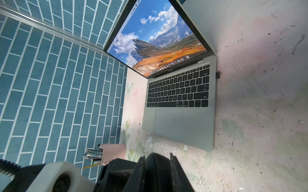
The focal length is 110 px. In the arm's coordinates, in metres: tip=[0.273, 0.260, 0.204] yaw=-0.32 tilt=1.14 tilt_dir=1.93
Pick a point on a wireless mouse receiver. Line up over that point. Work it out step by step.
Wireless mouse receiver: at (217, 74)
Going straight down, the gripper lands at: (239, 149)
Error right in the picture ≈ -0.010 m
Error up in the picture ≈ 0.152 m
Picture right, in the arm's axes = (cos(yaw), sin(yaw)) = (cos(-0.32), sin(-0.32)) = (0.949, -0.315)
Picture up, in the arm's axes = (-sin(yaw), cos(yaw)) = (0.315, 0.949)
Move = error right × picture right + error up × picture up = -0.010 × (0.949, -0.315) + 0.152 × (0.315, 0.949) = (0.038, 0.147) m
New position = tip + move = (0.273, 0.260) + (0.038, 0.147) = (0.311, 0.407) m
Length of the move = √(0.038² + 0.147²) = 0.152 m
Lined up to begin with (within 0.02 m)? 0.152 ≥ 0.02, so no
